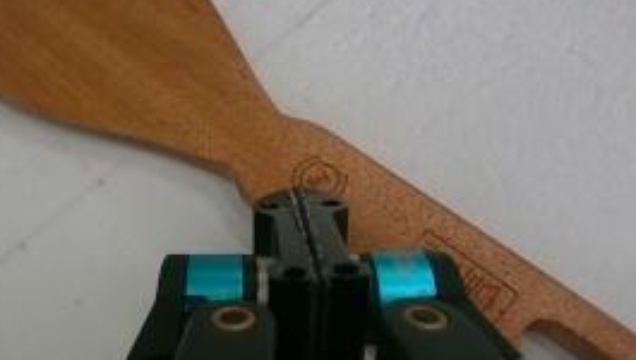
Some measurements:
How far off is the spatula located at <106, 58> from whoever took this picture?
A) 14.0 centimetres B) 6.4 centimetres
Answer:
A
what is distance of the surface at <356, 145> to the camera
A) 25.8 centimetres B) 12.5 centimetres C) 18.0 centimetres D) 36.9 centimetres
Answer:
B
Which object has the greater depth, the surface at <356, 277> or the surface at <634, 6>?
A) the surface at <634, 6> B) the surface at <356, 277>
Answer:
A
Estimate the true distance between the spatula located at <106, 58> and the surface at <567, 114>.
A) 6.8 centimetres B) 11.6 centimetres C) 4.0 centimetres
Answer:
B
